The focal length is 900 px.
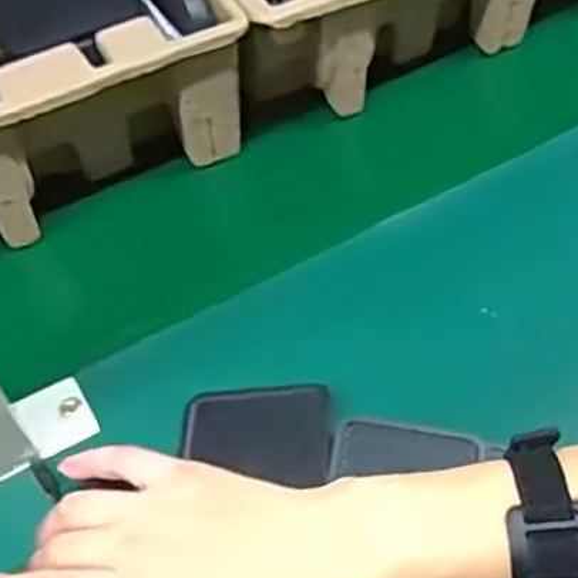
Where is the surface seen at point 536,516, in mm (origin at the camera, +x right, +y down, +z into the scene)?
(96, 89, 336)

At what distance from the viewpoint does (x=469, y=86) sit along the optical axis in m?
0.701

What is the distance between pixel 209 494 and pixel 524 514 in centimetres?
12.7

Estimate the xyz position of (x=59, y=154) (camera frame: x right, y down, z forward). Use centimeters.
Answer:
(-13.8, -8.0, 59.6)

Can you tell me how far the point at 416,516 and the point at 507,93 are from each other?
47.1cm

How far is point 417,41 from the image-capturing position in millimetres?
658

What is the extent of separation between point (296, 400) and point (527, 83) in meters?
0.392

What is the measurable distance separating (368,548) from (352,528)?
0.034 feet

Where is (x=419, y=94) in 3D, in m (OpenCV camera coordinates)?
(0.101, -0.145, 0.692)

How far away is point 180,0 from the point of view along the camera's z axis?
1.825 ft

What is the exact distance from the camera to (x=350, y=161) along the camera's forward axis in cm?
69.3

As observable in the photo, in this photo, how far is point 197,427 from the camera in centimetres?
48.6

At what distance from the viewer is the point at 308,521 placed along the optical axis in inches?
13.73

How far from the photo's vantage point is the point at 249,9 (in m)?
0.539

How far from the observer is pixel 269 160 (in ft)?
2.158

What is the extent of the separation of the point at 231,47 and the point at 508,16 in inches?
8.45

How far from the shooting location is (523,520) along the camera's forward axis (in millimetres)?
336
